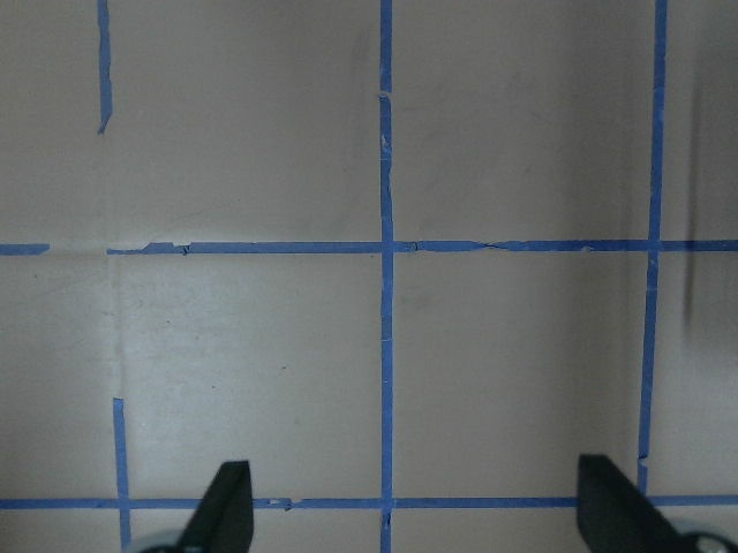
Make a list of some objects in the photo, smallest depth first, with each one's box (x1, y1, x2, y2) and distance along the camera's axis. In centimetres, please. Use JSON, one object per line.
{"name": "blue tape", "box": [379, 0, 396, 553], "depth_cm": 45.6}
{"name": "blue tape", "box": [97, 0, 113, 135], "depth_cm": 46.2}
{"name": "blue tape", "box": [660, 240, 738, 252], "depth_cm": 47.5}
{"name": "blue tape", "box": [490, 240, 652, 252], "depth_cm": 47.5}
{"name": "blue tape", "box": [394, 241, 490, 252], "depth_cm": 47.5}
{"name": "blue tape", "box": [0, 243, 51, 256], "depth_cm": 47.6}
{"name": "blue tape", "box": [113, 399, 131, 547], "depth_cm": 49.3}
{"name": "blue tape", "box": [649, 495, 738, 507], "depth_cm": 49.9}
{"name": "blue tape", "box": [128, 499, 201, 510], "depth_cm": 49.9}
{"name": "blue tape", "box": [254, 498, 384, 510], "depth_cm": 50.0}
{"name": "blue tape", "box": [0, 498, 119, 510], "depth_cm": 50.0}
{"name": "blue tape", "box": [396, 498, 577, 509], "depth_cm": 50.0}

